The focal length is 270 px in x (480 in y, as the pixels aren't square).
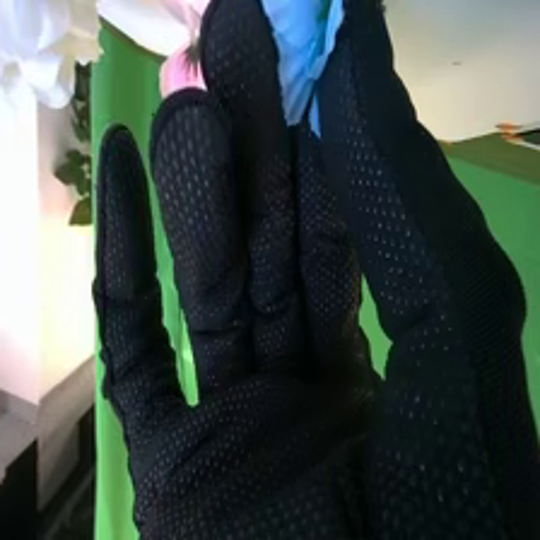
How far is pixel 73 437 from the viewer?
2853 mm

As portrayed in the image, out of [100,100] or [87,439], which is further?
[87,439]

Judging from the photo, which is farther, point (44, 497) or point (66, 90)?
point (44, 497)

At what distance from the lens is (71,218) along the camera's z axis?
251.0 cm

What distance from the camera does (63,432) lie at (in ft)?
8.942

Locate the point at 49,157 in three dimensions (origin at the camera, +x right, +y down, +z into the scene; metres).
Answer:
(-1.860, -0.516, 2.248)

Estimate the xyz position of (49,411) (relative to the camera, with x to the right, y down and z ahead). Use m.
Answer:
(-2.100, 0.758, 2.539)

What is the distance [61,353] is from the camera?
2580 mm

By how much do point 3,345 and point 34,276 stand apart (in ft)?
1.567

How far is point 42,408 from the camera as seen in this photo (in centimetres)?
245.7

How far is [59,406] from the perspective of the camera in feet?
8.641

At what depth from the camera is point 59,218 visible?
2.397 metres

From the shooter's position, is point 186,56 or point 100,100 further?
point 100,100

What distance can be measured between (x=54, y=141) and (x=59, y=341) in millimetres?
1042

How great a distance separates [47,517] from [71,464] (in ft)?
1.009

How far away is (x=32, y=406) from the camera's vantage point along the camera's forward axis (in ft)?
7.910

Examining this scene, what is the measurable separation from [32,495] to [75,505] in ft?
1.308
